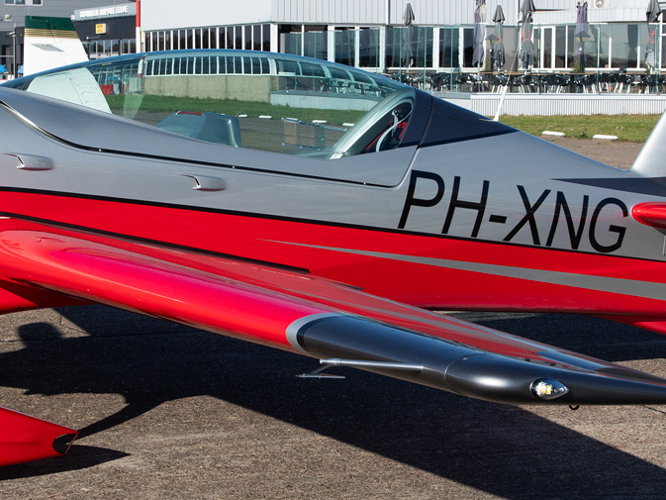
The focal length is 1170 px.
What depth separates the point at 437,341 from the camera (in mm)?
3801

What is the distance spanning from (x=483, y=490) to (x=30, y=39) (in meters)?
26.8

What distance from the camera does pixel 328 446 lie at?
18.4ft

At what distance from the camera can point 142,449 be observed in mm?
5469

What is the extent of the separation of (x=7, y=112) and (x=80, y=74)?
21.7 inches

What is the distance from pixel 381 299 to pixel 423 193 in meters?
1.33

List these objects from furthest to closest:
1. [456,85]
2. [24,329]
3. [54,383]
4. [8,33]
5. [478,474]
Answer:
[8,33], [456,85], [24,329], [54,383], [478,474]

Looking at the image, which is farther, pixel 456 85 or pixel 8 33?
pixel 8 33

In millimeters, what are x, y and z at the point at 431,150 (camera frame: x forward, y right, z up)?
(6245, 522, 526)

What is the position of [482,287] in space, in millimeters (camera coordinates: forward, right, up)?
(6383, 806, -203)

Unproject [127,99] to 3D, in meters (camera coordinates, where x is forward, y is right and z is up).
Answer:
(6.00, -1.06, 0.78)

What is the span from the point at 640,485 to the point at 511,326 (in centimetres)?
324

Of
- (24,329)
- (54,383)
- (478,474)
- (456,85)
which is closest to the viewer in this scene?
(478,474)

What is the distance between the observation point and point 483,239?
633 centimetres

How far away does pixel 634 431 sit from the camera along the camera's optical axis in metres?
6.01

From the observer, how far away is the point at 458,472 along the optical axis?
5286 mm

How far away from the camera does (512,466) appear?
5387mm

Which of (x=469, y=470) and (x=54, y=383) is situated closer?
(x=469, y=470)

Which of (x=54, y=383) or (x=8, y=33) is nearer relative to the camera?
(x=54, y=383)

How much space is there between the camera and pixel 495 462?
5439 millimetres

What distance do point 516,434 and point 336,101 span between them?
6.40 feet

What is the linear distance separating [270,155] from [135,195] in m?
0.73

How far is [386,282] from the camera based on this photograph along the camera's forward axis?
242 inches
